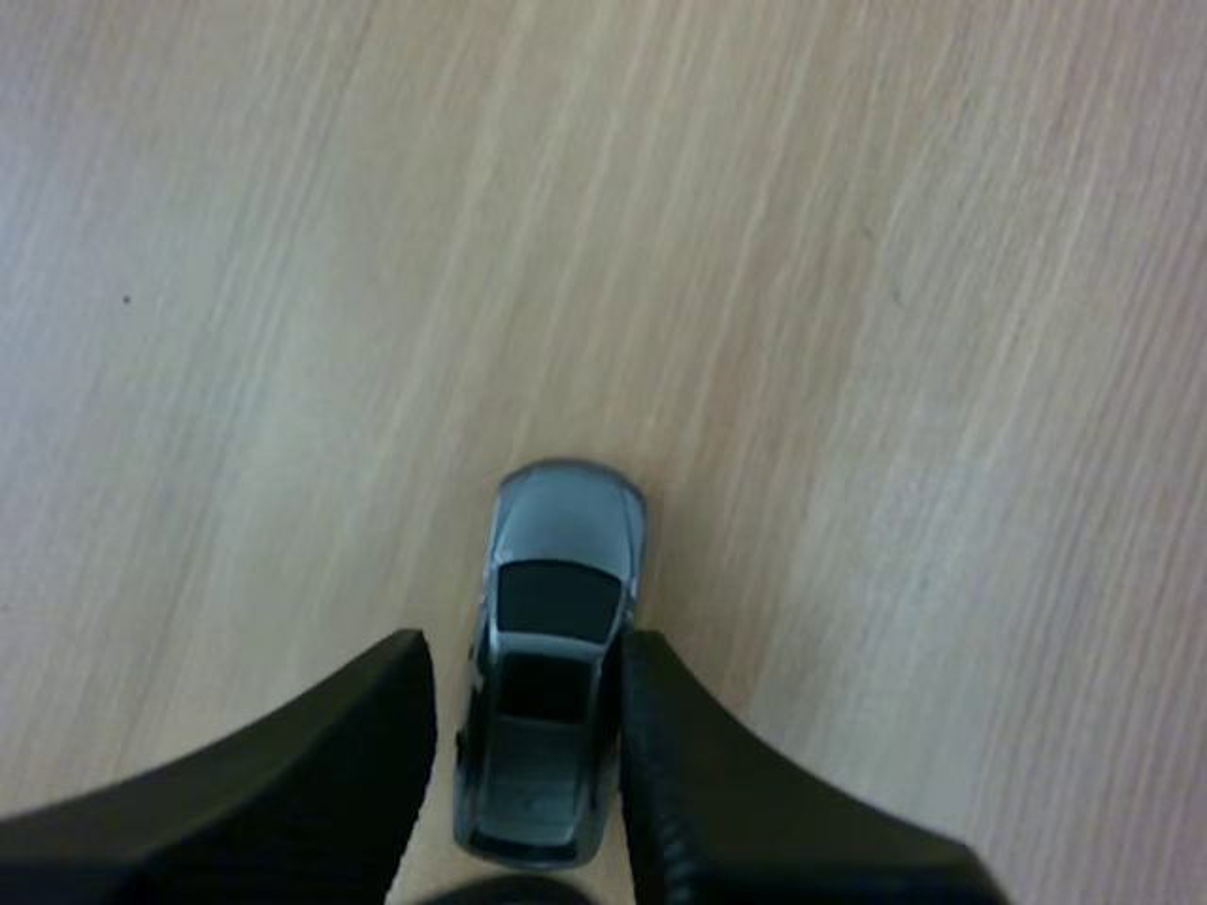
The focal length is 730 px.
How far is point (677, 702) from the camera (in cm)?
9.0
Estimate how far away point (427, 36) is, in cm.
14.0
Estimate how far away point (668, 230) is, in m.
0.138
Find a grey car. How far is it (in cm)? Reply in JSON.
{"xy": [568, 528], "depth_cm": 12.2}
